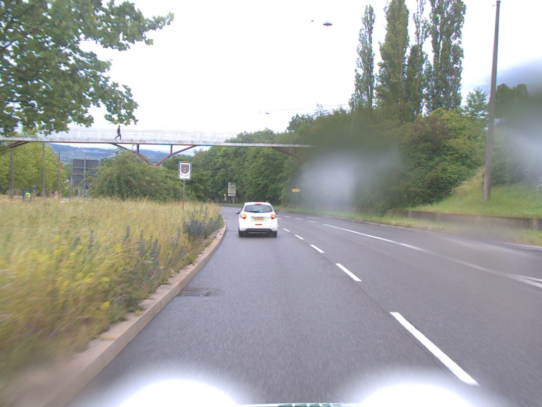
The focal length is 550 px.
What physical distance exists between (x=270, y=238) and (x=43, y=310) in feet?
60.9

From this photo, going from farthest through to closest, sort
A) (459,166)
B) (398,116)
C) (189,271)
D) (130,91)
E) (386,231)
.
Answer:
1. (398,116)
2. (459,166)
3. (386,231)
4. (130,91)
5. (189,271)

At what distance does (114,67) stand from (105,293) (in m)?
5.83

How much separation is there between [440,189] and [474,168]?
366 cm

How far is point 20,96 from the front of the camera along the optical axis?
1322 cm

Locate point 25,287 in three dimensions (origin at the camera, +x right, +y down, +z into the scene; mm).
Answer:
(-2260, 733, 5133)

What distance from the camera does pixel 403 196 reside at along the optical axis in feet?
125

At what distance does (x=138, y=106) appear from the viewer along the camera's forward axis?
1316 centimetres

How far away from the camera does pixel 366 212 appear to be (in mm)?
46773

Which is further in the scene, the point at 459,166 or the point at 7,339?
the point at 459,166

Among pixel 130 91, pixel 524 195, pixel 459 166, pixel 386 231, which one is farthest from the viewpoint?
pixel 459 166

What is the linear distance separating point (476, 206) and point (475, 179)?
6.30 m

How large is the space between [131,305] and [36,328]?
1.92 meters

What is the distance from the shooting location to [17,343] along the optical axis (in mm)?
4585

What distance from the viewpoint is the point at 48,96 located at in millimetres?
13782

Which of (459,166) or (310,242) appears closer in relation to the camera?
(310,242)

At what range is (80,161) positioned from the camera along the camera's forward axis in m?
49.6

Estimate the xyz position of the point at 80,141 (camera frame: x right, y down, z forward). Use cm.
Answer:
(-2208, -688, 6444)

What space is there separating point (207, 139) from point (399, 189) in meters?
34.2

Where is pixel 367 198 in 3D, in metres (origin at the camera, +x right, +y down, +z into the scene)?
(8.11, -0.36, 45.57)

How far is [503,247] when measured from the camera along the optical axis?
61.3 ft

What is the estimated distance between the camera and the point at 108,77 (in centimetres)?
1287

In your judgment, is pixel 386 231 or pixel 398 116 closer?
pixel 386 231
